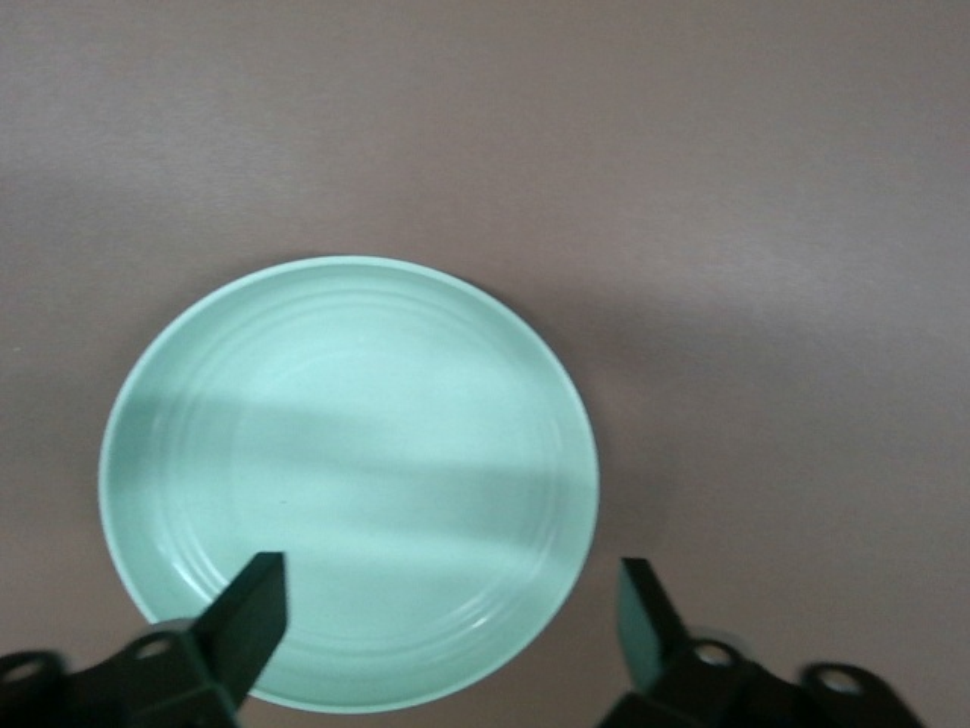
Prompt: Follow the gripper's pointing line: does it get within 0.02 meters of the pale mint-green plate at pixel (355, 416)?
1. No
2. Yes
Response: 1.

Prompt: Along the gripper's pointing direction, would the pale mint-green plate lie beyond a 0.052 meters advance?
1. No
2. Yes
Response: 2.

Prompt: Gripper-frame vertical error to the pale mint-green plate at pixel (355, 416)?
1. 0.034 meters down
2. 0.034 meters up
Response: 2.

